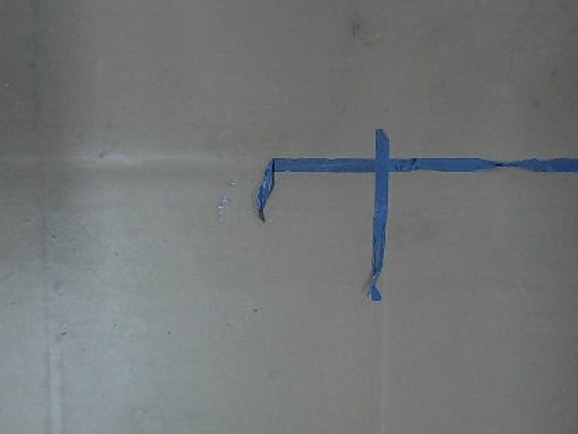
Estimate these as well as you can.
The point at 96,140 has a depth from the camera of 19.0 inches.
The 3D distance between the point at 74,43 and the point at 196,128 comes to 4.2 inches.
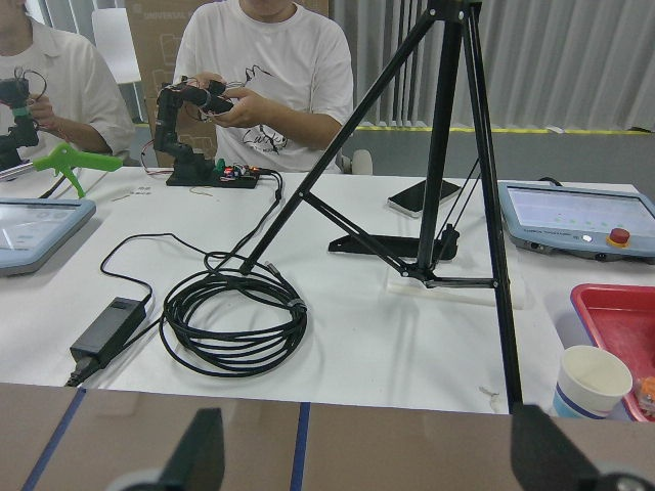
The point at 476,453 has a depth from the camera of 17.5 inches.
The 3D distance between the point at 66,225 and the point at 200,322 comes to 14.2 inches.
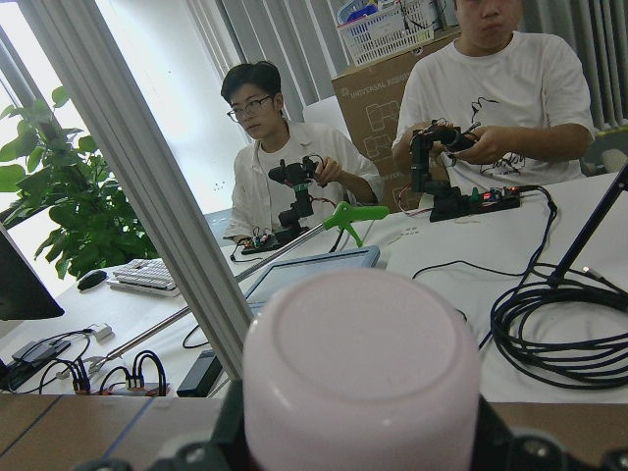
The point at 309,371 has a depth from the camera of 4.0 inches.
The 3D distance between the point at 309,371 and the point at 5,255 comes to 42.9 inches.
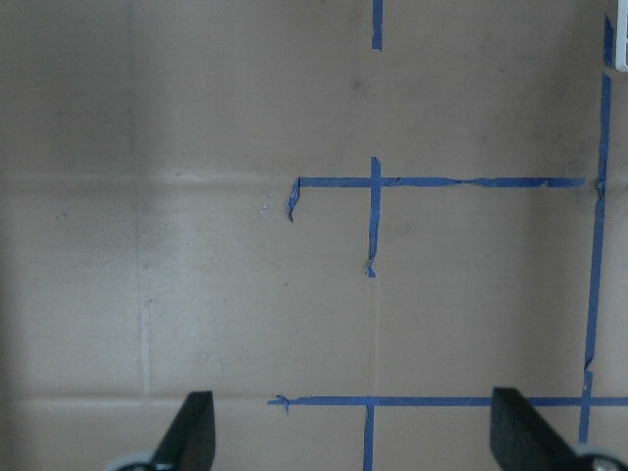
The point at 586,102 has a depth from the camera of 18.6 inches.
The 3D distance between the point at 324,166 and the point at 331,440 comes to 12.0 inches.
